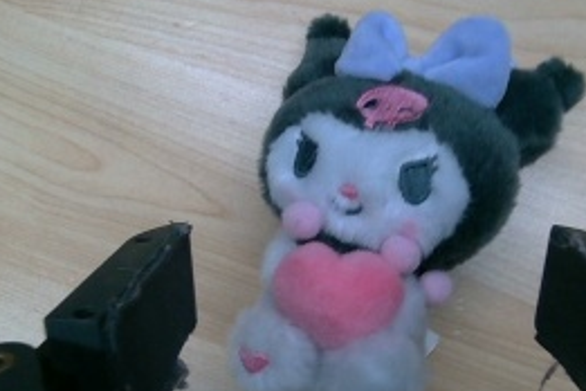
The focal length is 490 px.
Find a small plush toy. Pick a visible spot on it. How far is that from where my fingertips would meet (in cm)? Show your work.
Where the fingertips would meet: at (363, 264), depth: about 11.2 cm
Small plush toy: at (407, 133), depth: about 12.0 cm
Ahead = object depth - fingertip depth = 12.0 - 11.2 = 0.8 cm
Right of the fingertips: about 1.2 cm
Down from the fingertips: about -3.2 cm
Distance = sqrt(ahead^2 + right^2 + down^2) = sqrt(0.8^2 + 1.2^2 + (-3.2)^2) = 3.5 cm
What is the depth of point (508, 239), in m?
0.169
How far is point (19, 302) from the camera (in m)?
0.162
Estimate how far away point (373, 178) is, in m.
0.120
